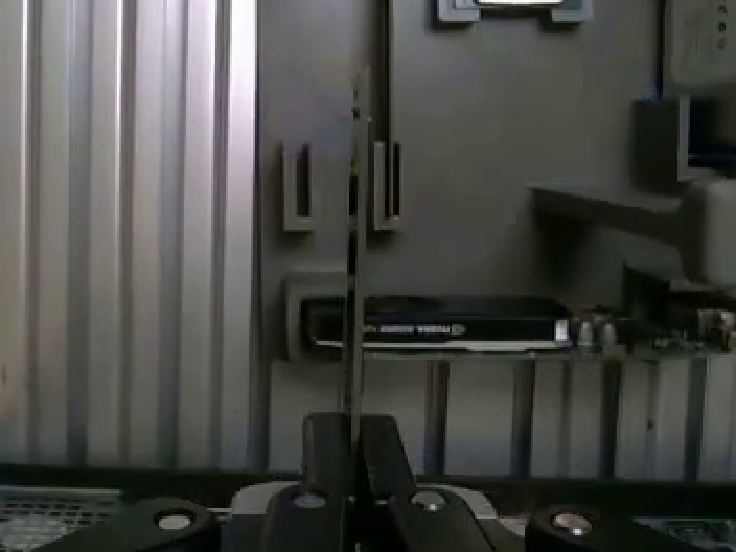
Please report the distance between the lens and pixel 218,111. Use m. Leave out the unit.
0.343
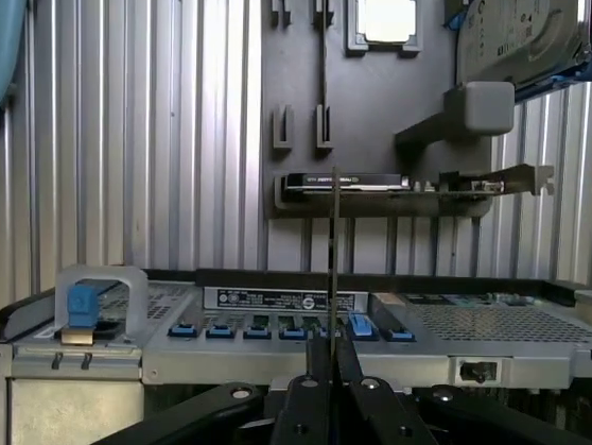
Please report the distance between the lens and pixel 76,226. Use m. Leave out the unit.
0.361
